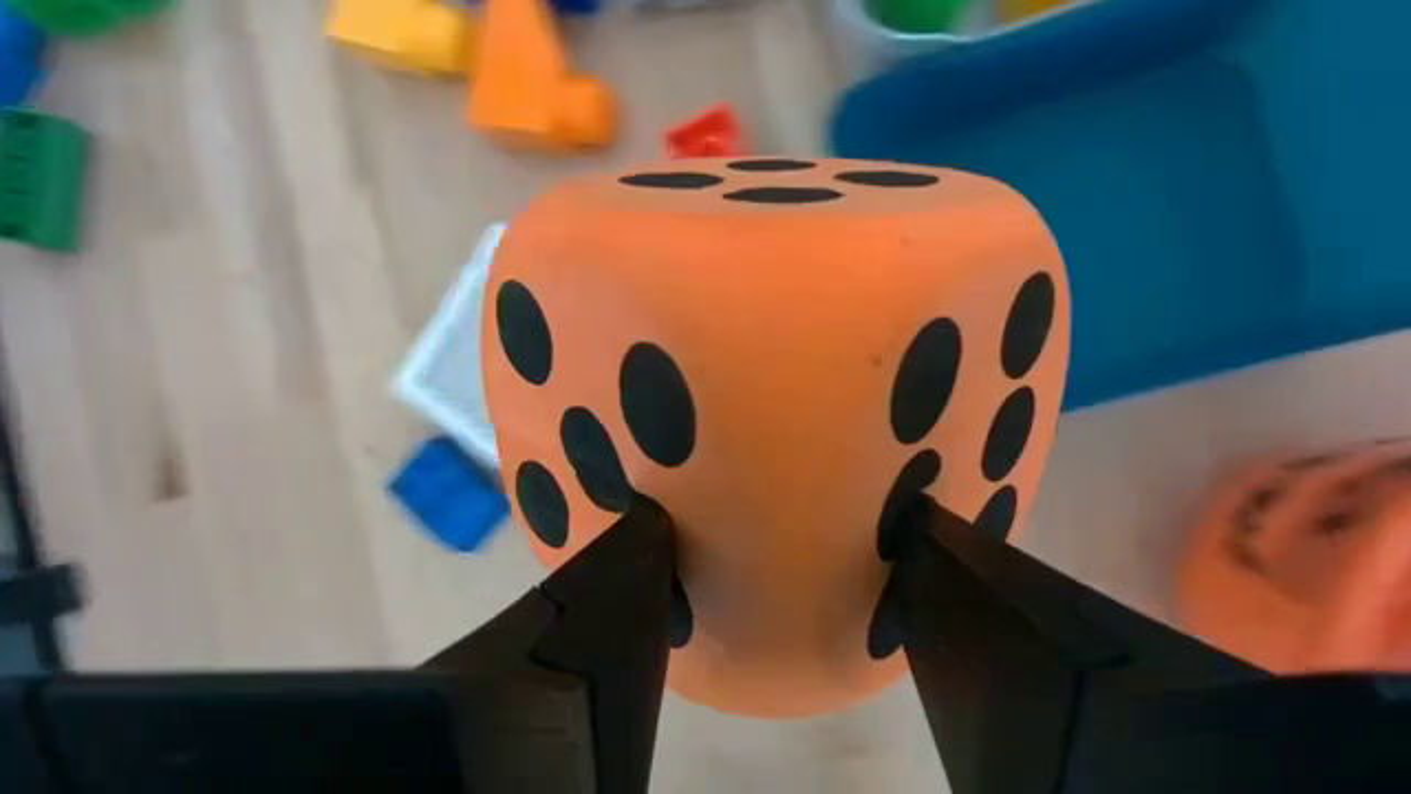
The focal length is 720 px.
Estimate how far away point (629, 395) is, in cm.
9.5
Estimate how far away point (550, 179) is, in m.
0.324
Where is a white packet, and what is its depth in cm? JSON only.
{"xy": [453, 367], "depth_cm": 31.4}
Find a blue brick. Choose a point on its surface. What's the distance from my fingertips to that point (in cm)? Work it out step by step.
Where the fingertips would meet: at (777, 522), depth: about 10.9 cm
Blue brick: at (446, 488), depth: about 31.6 cm
Forward = object depth - fingertip depth = 31.6 - 10.9 = 20.7 cm
Right of the fingertips: about -12.7 cm
Down from the fingertips: about 2.0 cm
Straight-line distance = sqrt(forward^2 + right^2 + down^2) = sqrt(20.7^2 + (-12.7)^2 + 2.0^2) = 24.4 cm
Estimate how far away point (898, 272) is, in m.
0.084
